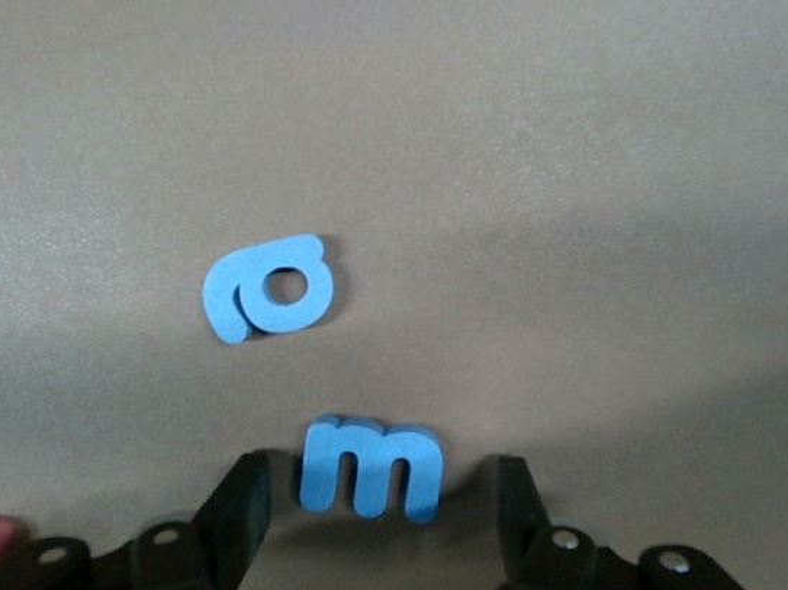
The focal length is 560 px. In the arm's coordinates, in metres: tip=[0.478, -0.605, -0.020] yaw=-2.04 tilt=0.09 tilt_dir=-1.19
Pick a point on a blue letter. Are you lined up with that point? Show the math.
Blue letter: pixel (330, 438)
Where the gripper would land: (384, 497)
Offset right in the image ≈ -0.013 m
Offset up in the image ≈ 0.024 m
Image right, in the arm's axes = (cos(yaw), sin(yaw)) = (cos(-2.04), sin(-2.04)) = (-0.452, -0.892)
Image up, in the arm's axes = (-sin(yaw), cos(yaw)) = (0.892, -0.452)
Move = offset right × image right + offset up × image up = -0.013 × (-0.452, -0.892) + 0.024 × (0.892, -0.452) = (0.027, 0.001) m
Target = tip + move = (0.478, -0.605) + (0.027, 0.001) = (0.505, -0.604) m
Distance to move = √(0.027² + 0.001²) = 0.027 m
Lined up (within 0.02 m)? 0.027 ≥ 0.02, so no
